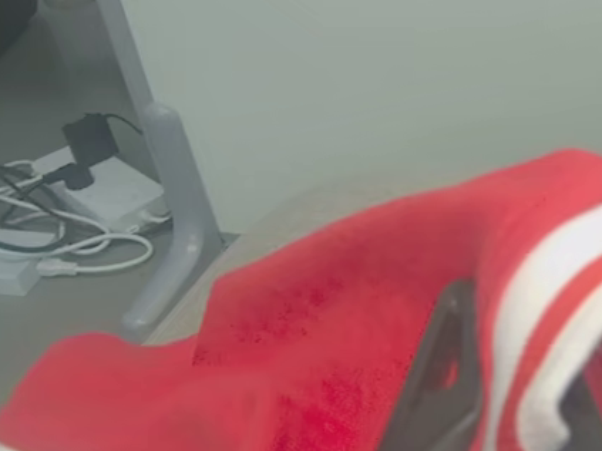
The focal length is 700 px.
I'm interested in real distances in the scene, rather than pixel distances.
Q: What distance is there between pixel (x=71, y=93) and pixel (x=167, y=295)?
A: 82.4 cm
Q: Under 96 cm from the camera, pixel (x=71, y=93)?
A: no
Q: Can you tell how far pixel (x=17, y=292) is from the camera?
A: 100.0 cm
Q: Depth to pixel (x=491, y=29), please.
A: 57.6 cm
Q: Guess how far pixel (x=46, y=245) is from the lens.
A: 102.5 cm
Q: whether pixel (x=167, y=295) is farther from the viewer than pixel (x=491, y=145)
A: yes
